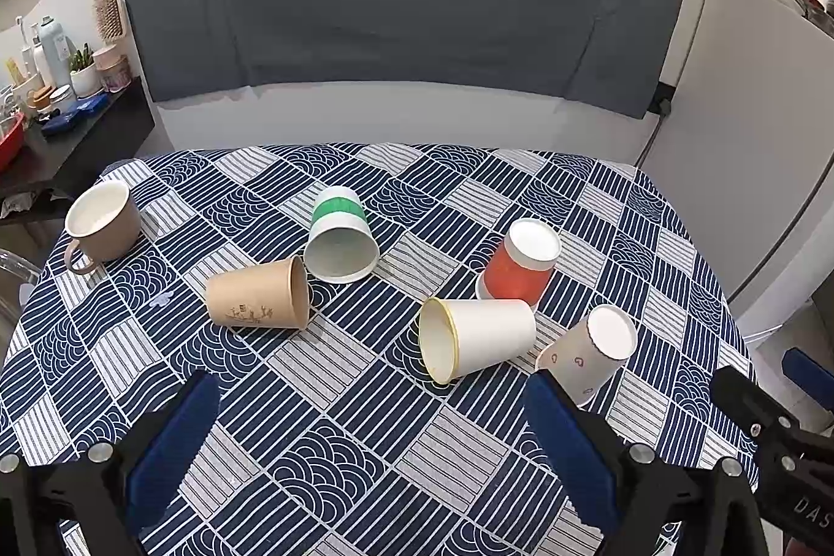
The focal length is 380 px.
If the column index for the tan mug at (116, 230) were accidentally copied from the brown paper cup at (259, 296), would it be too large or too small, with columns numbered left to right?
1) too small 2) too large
2
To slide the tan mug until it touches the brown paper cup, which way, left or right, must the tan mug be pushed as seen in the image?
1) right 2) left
1
